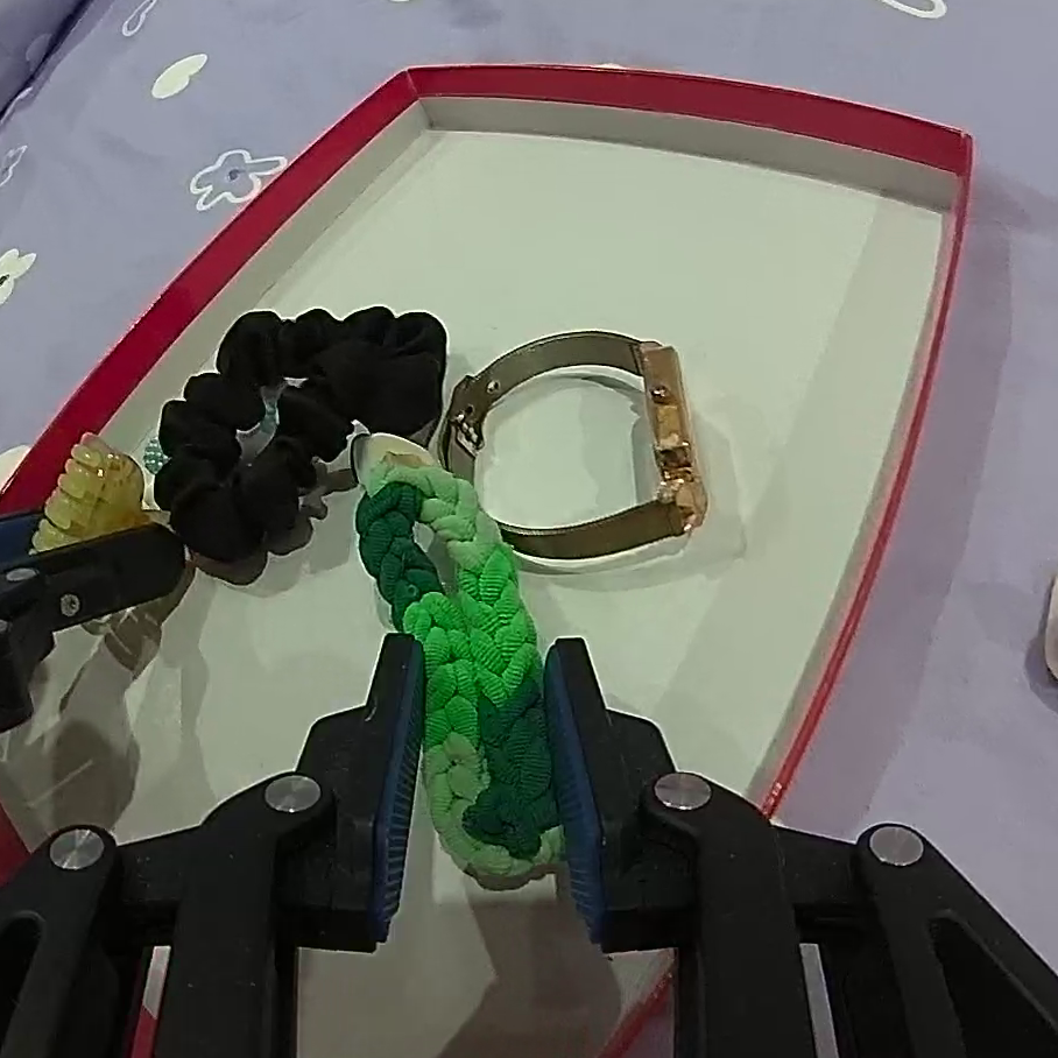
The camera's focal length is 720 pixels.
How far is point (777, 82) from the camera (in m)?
0.202
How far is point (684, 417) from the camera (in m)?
0.133
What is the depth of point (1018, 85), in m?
0.165
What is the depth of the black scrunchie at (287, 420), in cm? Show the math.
True size ≈ 8.0 cm
Edge pixels: (170, 523), (400, 313)
Size in the image = √((400 − 170)² + (523 − 313)²) = 311 px
Depth = focal length × true size ÷ size in the image = 720 × 8.0 ÷ 311 = 18.5 cm
